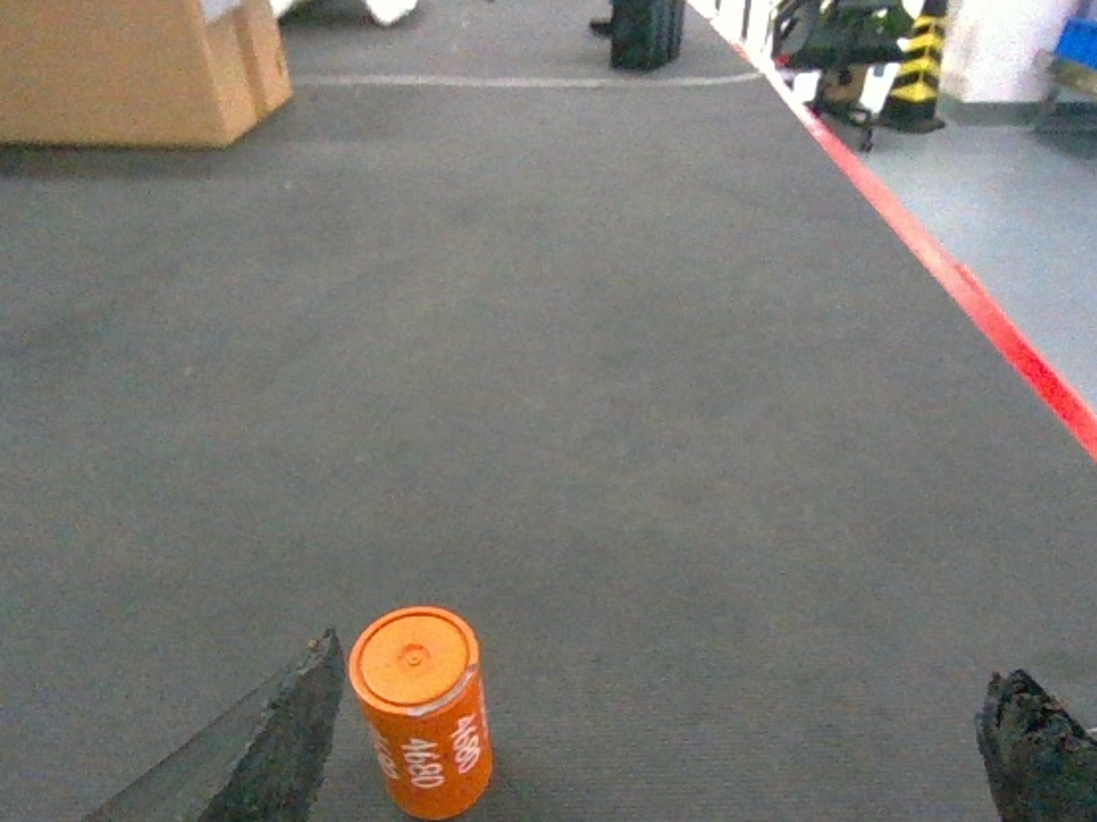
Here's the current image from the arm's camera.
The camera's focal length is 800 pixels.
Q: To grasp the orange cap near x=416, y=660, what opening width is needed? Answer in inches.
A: Roughly 1.5 inches.
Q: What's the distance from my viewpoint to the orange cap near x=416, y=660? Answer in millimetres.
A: Roughly 275 millimetres.
